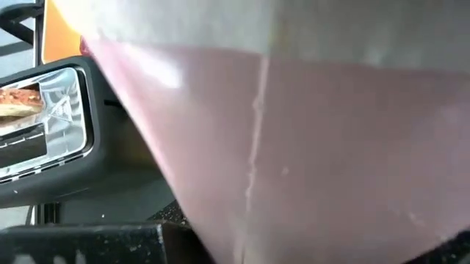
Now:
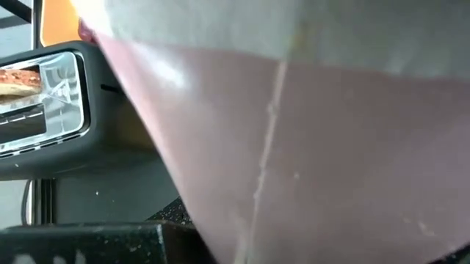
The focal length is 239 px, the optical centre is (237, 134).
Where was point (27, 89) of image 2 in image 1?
[26, 109]
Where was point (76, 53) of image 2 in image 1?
[77, 69]
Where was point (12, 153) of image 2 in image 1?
[11, 178]
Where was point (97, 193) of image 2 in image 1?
[103, 215]
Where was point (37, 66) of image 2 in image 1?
[36, 84]
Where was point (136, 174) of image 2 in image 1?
[143, 194]
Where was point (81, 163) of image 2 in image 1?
[85, 185]
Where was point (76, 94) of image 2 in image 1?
[79, 114]
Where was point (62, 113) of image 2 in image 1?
[65, 133]
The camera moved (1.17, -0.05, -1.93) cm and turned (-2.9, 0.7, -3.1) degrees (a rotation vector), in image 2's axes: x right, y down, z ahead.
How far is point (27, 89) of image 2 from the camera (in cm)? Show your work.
Match in image 1: (26, 109)
Lens distortion: small
With the camera's turn undone = (26, 109) rotated by (2.9, -0.7, 3.1) degrees = (21, 85)
Disparity in x = 21 - 27 = -6 px, too small to triangulate
Depth ≈ 26.0 cm
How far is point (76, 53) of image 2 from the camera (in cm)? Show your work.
Match in image 1: (77, 69)
Lens distortion: small
With the camera's turn undone = (77, 69) rotated by (2.9, -0.7, 3.1) degrees = (74, 46)
Disparity in y = 46 - 53 = -7 px, too small to triangulate
Depth ≈ 26.3 cm
